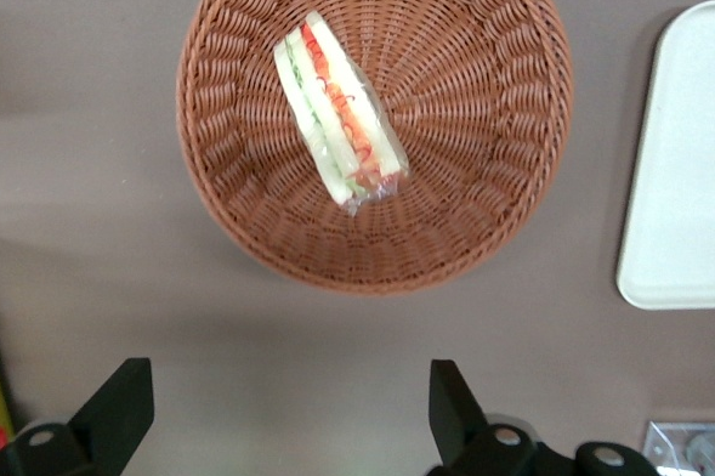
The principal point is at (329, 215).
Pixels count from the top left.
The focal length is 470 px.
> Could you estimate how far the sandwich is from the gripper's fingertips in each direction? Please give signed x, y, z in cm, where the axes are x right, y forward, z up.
(1.9, 13.1, 10.8)
